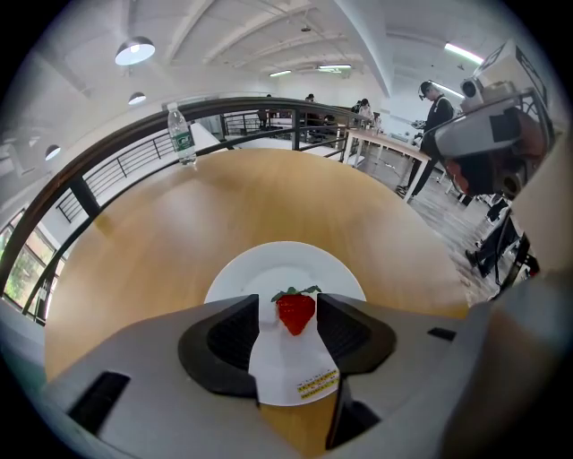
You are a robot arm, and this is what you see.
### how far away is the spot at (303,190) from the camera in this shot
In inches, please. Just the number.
10.4

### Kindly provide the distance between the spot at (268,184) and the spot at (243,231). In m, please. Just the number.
0.141

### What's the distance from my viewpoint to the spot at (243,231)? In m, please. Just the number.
0.187

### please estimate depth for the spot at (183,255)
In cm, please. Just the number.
15.8

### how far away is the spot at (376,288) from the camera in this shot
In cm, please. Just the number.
12.8

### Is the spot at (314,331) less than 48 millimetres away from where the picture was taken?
no

